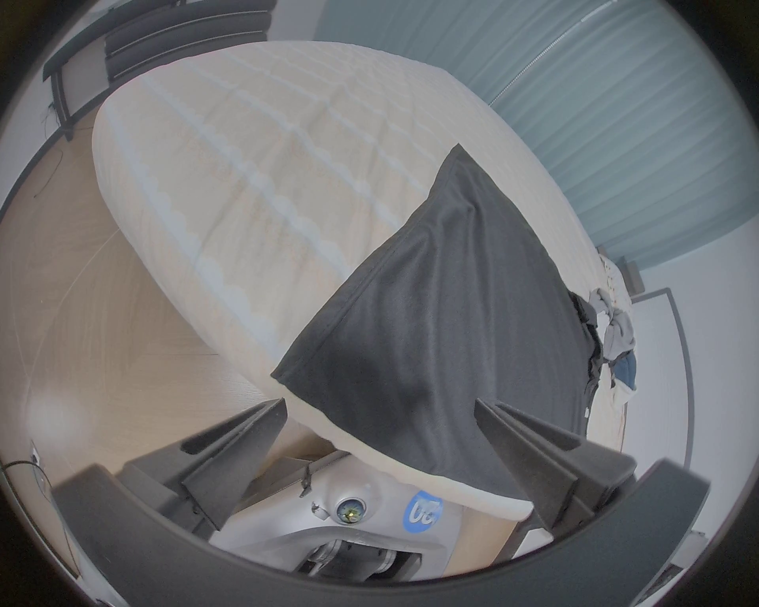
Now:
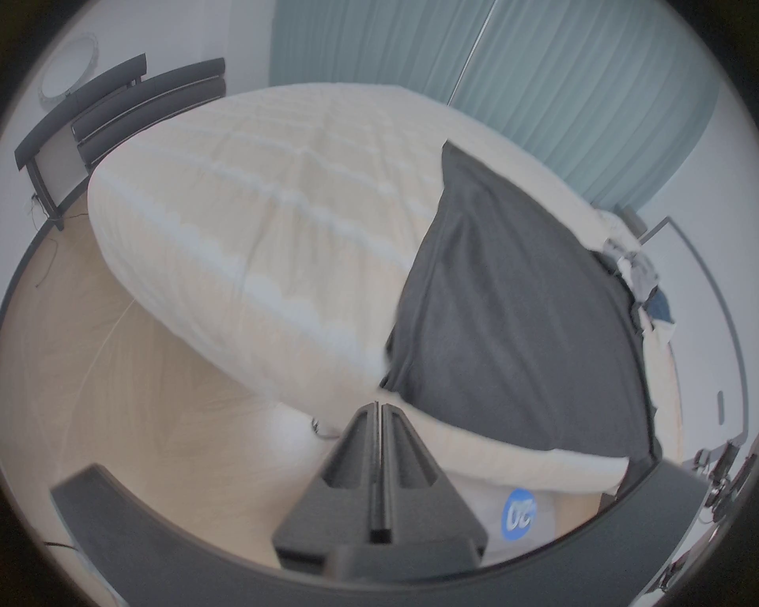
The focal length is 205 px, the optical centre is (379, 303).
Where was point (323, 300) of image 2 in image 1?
[256, 294]
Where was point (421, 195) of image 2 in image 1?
[396, 201]
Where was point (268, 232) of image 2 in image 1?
[228, 217]
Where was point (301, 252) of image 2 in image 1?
[250, 243]
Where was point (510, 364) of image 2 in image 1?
[412, 391]
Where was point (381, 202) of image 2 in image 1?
[348, 201]
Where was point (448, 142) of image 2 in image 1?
[459, 147]
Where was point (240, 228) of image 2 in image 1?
[206, 207]
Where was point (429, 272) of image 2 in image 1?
[363, 287]
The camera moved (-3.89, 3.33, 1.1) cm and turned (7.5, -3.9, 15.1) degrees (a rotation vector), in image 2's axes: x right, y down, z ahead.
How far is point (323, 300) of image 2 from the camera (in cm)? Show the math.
Same point in image 1: (256, 294)
Lens distortion: too large to triangulate
Estimated depth ~ 12.2 cm
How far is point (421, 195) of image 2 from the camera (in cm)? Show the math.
Same point in image 1: (396, 201)
Lens distortion: too large to triangulate
Estimated depth ~ 20.7 cm
